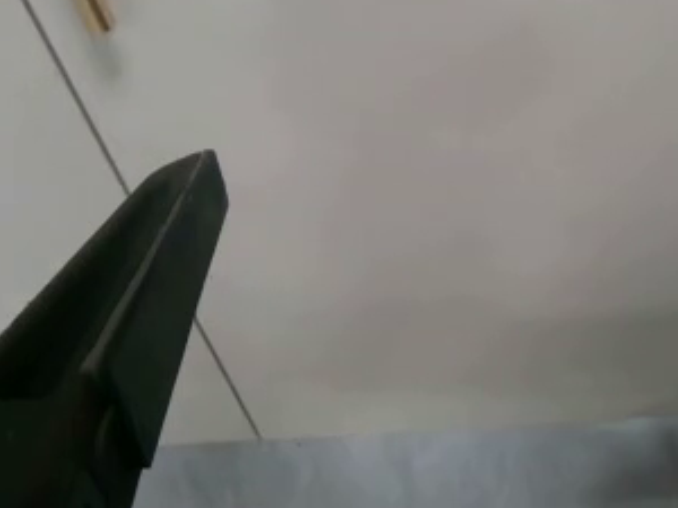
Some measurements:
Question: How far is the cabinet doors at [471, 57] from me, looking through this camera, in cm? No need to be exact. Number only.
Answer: 33

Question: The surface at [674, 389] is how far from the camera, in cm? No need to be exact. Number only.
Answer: 63

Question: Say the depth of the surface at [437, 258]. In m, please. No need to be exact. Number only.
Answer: 0.48

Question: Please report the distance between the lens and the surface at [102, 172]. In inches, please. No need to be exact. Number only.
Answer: 16

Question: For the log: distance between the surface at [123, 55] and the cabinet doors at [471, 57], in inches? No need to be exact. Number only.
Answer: 6

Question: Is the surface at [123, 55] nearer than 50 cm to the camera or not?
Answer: yes

